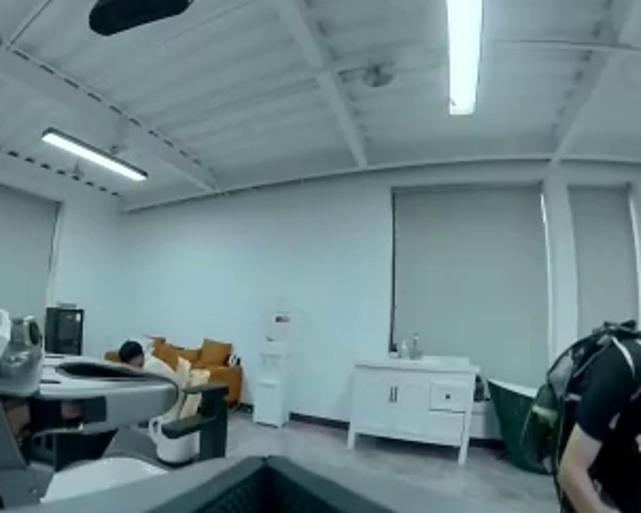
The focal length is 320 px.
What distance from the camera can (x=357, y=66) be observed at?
2.083m

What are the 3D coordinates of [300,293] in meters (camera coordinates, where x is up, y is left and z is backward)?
(-0.390, 0.208, -3.373)

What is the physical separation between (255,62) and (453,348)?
9.569ft

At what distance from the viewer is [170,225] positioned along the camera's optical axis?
4071 millimetres

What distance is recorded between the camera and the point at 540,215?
117.00 inches

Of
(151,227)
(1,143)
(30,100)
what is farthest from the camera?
(151,227)

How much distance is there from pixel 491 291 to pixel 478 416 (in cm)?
115.0

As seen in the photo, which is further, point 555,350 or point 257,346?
point 257,346

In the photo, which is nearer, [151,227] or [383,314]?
[383,314]

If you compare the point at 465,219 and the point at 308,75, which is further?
the point at 465,219

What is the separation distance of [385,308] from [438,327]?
21.33 inches

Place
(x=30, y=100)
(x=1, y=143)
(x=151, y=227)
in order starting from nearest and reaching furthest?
1. (x=30, y=100)
2. (x=1, y=143)
3. (x=151, y=227)

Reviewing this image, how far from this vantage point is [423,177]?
10.803 ft

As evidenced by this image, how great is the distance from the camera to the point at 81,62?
1790mm

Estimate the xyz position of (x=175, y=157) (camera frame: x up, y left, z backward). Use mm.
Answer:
(1091, 1504, -3156)

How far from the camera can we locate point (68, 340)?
313.4cm

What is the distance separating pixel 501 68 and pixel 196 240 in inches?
140.91

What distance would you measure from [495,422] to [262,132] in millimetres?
3386

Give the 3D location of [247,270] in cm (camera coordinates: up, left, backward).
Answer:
(-15.0, 83.3, -360.0)

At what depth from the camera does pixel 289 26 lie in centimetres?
162.0

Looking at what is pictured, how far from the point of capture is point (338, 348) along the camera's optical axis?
123.43 inches

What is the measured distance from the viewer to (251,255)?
3626 mm

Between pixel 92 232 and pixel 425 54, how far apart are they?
14.772 feet
